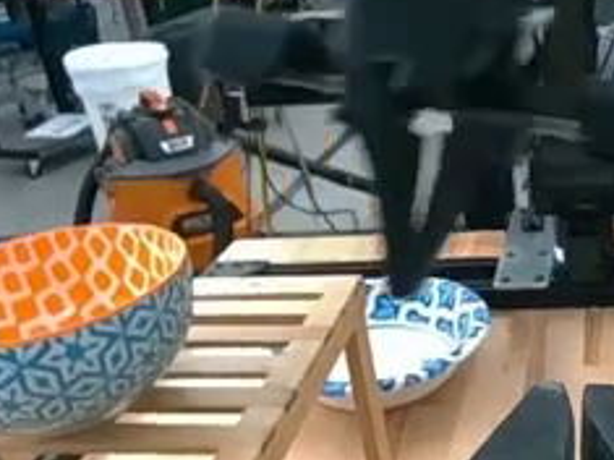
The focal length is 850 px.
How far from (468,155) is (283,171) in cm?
312.5

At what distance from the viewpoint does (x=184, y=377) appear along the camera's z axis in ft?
1.291

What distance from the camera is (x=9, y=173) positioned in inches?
174.90

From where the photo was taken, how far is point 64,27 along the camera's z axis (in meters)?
4.672

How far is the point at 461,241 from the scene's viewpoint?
88.3 centimetres

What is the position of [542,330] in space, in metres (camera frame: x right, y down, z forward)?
(0.200, 0.086, 0.699)

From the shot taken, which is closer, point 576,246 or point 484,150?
point 484,150

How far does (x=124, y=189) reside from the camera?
2.942m

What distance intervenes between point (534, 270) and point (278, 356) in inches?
16.64

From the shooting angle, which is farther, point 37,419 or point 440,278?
point 440,278

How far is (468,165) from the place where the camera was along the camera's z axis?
0.324 m

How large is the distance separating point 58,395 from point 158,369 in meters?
0.041

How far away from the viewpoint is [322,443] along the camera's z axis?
605 mm

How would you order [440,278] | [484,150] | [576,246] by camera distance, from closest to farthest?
1. [484,150]
2. [576,246]
3. [440,278]

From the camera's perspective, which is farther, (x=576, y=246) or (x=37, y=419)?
(x=576, y=246)

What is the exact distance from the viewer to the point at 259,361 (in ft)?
1.292

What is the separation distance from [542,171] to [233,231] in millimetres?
2206

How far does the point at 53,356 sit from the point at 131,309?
0.031 meters

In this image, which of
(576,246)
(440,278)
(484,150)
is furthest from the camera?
(440,278)

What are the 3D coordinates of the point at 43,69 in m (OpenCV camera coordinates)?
(-1.261, -0.788, 4.617)

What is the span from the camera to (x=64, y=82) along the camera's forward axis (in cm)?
472.6

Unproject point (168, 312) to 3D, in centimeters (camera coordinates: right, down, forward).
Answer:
(-5.2, 3.3, 35.2)

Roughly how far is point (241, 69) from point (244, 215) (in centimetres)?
262.4
